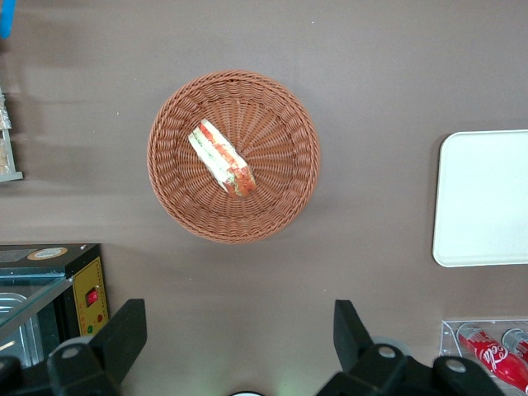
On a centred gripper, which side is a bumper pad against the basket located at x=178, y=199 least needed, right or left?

Right.

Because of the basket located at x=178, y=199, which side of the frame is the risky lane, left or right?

Left.

